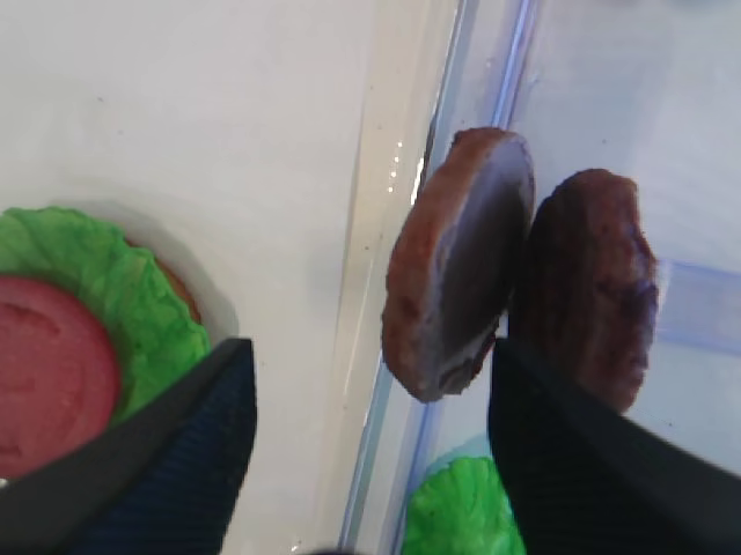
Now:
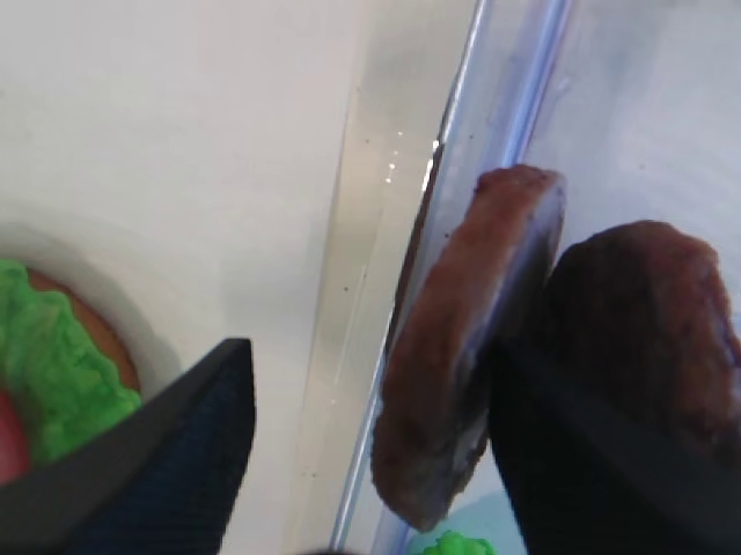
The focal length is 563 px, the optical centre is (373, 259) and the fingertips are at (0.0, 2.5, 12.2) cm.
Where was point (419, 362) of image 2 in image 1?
[410, 255]
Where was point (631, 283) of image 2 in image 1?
[576, 214]
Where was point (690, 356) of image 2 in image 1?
[606, 247]
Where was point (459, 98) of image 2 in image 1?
[449, 91]
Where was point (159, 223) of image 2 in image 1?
[220, 198]
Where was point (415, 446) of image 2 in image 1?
[409, 316]
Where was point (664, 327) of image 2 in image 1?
[591, 233]
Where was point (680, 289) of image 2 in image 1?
[601, 205]
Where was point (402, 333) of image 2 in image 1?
[399, 238]
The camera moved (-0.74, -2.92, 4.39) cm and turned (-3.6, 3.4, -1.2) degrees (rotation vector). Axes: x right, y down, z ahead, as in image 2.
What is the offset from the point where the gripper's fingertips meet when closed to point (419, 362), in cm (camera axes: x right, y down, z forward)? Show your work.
In image 1: (410, 255)
Lens distortion: small
With the camera's turn undone = (410, 255) rotated by (3.6, -3.4, 1.2) degrees = (377, 220)
Shift in y = 220 − 362 = -142 px
Pixels from centre = 220 − 259 = -39 px
Depth = (focal length × move down − pixels from centre × move ahead) ÷ shift = (563 × (-2.92) − (-39) × 4.39) ÷ (-142) = (-1643.96 − (-171.21)) ÷ (-142) = -1472.75 ÷ (-142) = 10.4 cm
Right of the camera = (x − centre x) × depth ÷ focal length = (419 − 373) × 10.4 ÷ 563 = 0.8 cm
Down from the camera = (y − centre y) × depth ÷ focal length = (362 − 259) × 10.4 ÷ 563 = 1.9 cm
Offset = (right, down, depth) − fingertips = (0.8, 1.9, 10.4) − (0.0, 2.5, 12.2) = (0.8, -0.6, -1.8) cm
Between the fingers? maybe
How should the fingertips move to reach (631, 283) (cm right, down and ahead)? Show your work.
In image 1: (576, 214)
Lens distortion: small
With the camera's turn undone = (576, 214) rotated by (3.6, -3.4, 1.2) degrees = (541, 183)
Shift in y = 183 − 283 = -100 px
Pixels from centre = 183 − 259 = -76 px
Depth = (focal length × move down − pixels from centre × move ahead) ÷ shift = (563 × (-2.92) − (-76) × 4.39) ÷ (-100) = (-1643.96 − (-333.64)) ÷ (-100) = -1310.32 ÷ (-100) = 13.1 cm
Right of the camera = (x − centre x) × depth ÷ focal length = (631 − 373) × 13.1 ÷ 563 = 6.0 cm
Down from the camera = (y − centre y) × depth ÷ focal length = (283 − 259) × 13.1 ÷ 563 = 0.6 cm
Offset = (right, down, depth) − fingertips = (6.0, 0.6, 13.1) − (0.0, 2.5, 12.2) = (6.0, -1.9, 0.9) cm
Between the fingers? no
